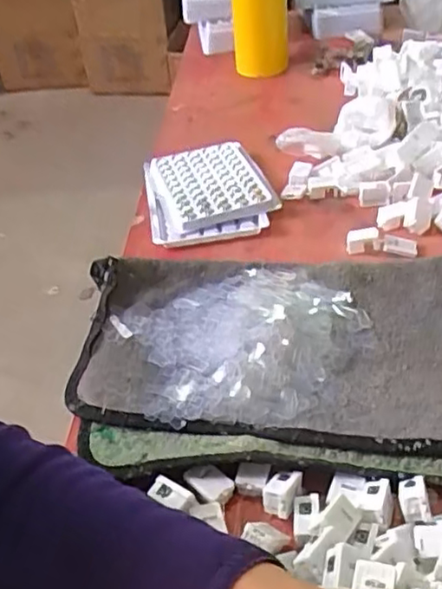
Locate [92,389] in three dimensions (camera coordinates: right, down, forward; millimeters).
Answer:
(-83, 62, 415)

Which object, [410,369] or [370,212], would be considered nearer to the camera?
[410,369]

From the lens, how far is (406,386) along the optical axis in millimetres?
398

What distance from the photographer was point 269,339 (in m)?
0.42

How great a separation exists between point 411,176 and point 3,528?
0.44 m

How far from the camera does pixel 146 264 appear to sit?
50.1cm

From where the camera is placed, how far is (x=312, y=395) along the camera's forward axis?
39.5 cm

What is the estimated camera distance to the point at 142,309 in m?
0.47

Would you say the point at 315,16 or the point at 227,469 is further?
the point at 315,16

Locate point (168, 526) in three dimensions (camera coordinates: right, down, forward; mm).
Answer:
(-21, 91, 246)

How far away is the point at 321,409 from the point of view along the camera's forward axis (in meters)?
0.39

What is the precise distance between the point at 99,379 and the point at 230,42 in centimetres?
60.1

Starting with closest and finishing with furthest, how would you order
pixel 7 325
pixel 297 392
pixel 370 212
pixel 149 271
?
pixel 297 392 < pixel 149 271 < pixel 370 212 < pixel 7 325

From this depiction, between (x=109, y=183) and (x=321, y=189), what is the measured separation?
1.18 m

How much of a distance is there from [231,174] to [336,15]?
418 millimetres

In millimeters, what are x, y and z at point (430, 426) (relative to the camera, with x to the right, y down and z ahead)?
(123, 77, 370)

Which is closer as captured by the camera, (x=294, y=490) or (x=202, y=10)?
(x=294, y=490)

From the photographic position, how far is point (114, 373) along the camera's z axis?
42.6 centimetres

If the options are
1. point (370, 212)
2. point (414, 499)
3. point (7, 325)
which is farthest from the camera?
point (7, 325)

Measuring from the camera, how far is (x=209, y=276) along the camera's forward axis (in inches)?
19.34

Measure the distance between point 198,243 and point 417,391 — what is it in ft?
0.77

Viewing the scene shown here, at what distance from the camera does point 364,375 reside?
0.41 m

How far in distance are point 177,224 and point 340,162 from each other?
6.34 inches
